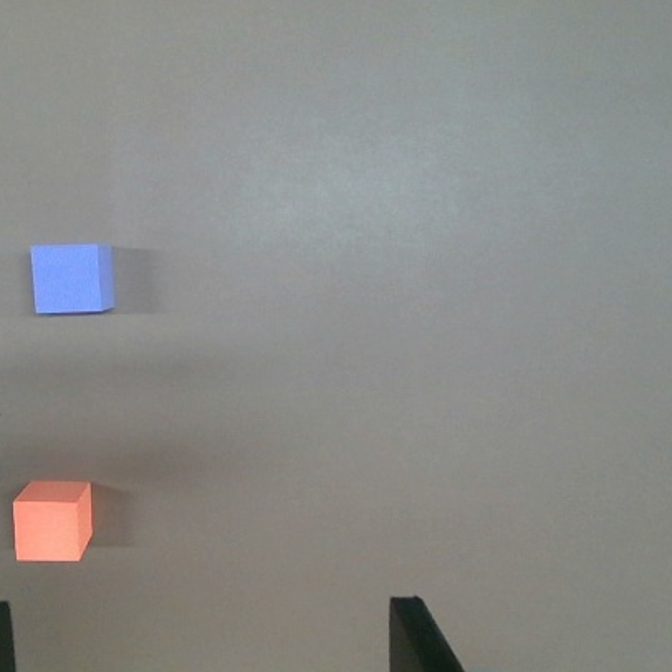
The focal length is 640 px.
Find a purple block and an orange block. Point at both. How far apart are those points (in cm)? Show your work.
Purple block: pixel (73, 278), depth ≈ 57.1 cm
Orange block: pixel (52, 520), depth ≈ 61.3 cm
Offset in the image plane ≈ 22.7 cm
Depth offset = 61.3 - 57.1 = 4.2 cm
Total distance = √(offset in the image plane² + depth offset²) = √(22.7² + 4.2²) = 23.1 cm
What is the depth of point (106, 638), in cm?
70.4
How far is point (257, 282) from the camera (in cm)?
62.9
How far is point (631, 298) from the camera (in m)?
0.63
